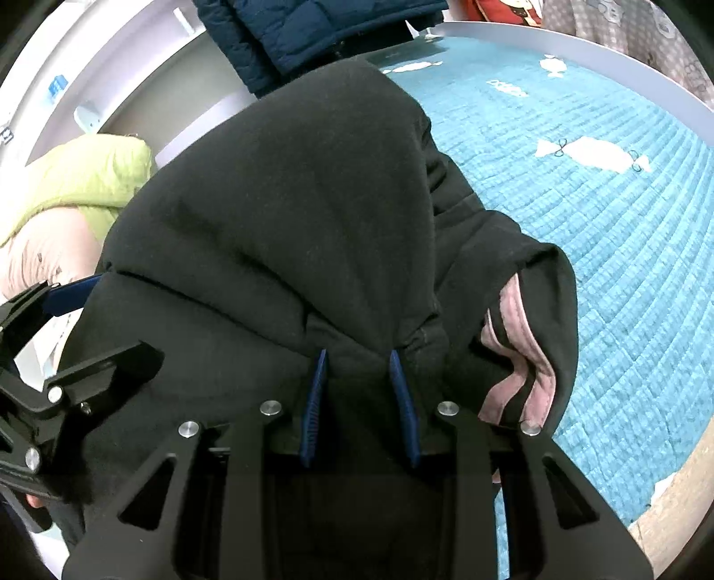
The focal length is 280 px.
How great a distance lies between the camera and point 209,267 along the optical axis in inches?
4.73

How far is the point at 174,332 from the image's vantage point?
4.69 inches

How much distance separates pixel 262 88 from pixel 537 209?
0.685m

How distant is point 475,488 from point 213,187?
0.493 feet

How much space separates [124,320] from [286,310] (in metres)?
0.098

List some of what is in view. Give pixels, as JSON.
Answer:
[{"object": "hoodie", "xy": [290, 200]}]

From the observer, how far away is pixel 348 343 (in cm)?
13.0

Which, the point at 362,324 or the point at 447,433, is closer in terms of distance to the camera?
the point at 447,433

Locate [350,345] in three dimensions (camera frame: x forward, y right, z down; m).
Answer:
(0.130, -0.003, 0.026)

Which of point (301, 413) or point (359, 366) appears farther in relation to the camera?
point (359, 366)

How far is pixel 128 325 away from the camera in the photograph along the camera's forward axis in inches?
4.39

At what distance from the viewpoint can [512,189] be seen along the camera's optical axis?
0.246 meters

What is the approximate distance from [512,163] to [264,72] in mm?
613

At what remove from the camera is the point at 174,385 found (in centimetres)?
10.8

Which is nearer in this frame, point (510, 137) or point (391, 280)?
point (391, 280)

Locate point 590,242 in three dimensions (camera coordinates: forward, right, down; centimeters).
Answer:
(17.9, 20.9, -4.4)

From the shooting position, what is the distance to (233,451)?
6.0 centimetres

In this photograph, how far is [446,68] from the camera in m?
0.496
